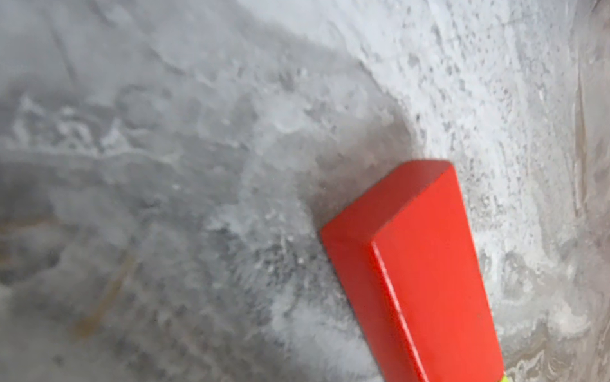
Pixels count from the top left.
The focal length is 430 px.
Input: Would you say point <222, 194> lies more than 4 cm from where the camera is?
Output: yes
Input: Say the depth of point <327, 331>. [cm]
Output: ~9 cm
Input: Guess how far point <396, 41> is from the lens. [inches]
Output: ~4 in
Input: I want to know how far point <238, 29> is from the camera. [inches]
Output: ~3 in
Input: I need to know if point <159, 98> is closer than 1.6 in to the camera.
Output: no
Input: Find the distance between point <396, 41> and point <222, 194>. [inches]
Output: ~2 in
